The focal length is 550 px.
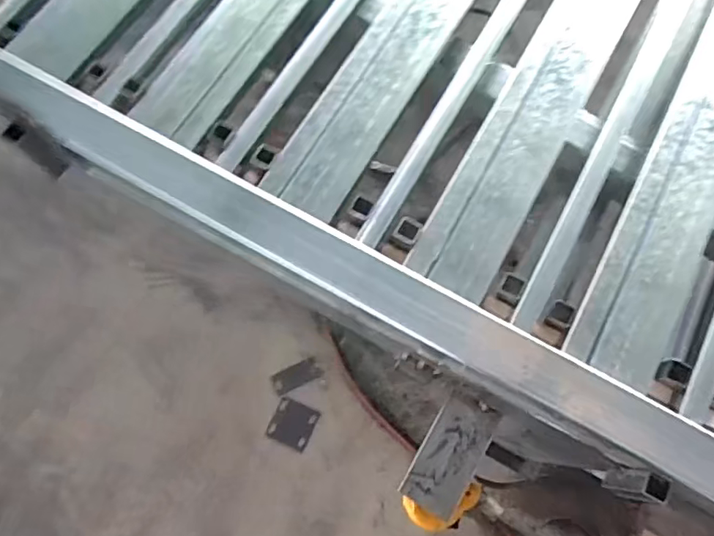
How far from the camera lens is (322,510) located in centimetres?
124.9

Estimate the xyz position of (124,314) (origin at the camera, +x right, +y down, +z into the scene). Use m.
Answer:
(-0.579, 0.115, 1.400)

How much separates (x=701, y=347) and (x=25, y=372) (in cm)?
143.0

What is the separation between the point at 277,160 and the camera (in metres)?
0.552

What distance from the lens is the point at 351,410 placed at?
4.291ft

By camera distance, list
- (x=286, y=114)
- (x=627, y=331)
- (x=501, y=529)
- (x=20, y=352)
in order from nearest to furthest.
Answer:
(x=627, y=331) → (x=286, y=114) → (x=501, y=529) → (x=20, y=352)

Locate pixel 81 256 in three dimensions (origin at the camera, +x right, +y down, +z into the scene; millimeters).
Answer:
(-703, -30, 1438)

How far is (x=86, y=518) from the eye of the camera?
1.270 metres

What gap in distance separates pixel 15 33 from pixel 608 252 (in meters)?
0.662

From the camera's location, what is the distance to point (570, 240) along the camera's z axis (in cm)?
52.2

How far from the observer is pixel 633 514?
1.204 metres

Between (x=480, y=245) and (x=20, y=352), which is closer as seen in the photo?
(x=480, y=245)

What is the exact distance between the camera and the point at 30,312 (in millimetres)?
1401

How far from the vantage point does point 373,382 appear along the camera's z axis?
131.3 centimetres

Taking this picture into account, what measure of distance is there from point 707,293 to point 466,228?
235 millimetres

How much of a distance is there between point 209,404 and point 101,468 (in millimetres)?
280

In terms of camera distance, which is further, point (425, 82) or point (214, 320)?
point (214, 320)

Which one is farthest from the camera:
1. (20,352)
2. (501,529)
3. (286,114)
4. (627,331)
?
(20,352)

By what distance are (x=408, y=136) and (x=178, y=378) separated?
3.356 ft

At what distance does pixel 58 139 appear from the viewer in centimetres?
54.0

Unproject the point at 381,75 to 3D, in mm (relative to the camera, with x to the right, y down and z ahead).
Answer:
(27, -204, 586)

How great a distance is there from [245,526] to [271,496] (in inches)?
3.32

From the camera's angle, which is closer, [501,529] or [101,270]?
[501,529]
